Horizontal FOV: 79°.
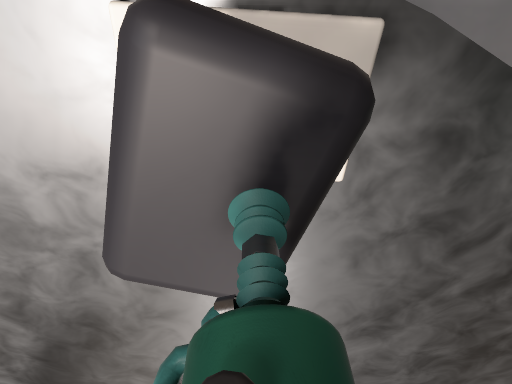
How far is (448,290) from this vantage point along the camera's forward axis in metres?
0.389

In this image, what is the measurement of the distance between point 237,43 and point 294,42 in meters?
0.020

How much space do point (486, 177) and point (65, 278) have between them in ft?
1.487

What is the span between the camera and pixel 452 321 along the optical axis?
431mm

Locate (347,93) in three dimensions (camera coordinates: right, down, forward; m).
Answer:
(0.029, -0.031, 0.099)

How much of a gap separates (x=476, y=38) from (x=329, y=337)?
0.247 metres

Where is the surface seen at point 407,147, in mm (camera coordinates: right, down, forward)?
(131, -38, 267)

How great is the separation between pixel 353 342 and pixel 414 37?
1.345ft

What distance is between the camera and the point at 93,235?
0.319 m

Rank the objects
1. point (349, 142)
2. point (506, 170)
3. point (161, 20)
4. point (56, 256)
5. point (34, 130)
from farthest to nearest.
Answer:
point (56, 256) > point (506, 170) > point (34, 130) > point (349, 142) > point (161, 20)

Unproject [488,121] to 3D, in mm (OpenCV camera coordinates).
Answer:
(191, -58, 255)

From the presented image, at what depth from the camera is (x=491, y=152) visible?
10.72 inches

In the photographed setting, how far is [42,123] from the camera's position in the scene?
246mm

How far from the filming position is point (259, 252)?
9.9cm

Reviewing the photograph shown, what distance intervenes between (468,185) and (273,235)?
26.8 cm

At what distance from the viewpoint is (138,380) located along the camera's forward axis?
512 millimetres

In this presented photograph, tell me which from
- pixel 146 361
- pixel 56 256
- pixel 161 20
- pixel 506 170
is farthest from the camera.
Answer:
pixel 146 361

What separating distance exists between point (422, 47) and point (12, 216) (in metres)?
0.385

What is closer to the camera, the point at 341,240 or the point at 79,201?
the point at 79,201

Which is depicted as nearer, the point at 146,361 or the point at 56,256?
the point at 56,256

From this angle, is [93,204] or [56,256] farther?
[56,256]

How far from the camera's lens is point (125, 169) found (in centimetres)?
11.3

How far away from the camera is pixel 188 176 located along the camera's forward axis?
0.372 ft
